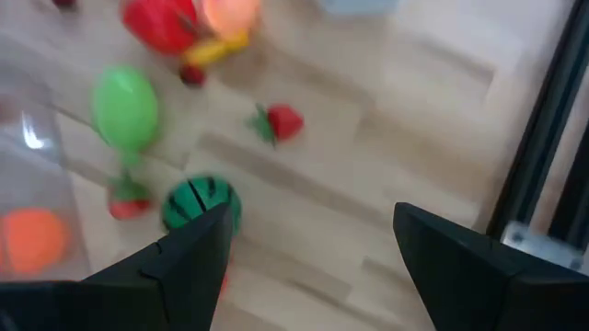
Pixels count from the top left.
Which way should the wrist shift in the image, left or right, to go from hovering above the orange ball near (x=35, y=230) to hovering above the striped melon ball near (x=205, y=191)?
right
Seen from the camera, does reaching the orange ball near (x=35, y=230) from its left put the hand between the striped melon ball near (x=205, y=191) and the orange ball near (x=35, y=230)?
no
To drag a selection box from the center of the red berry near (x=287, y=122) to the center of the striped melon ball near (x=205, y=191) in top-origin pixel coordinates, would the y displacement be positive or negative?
positive
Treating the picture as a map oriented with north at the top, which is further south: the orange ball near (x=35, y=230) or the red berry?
the orange ball
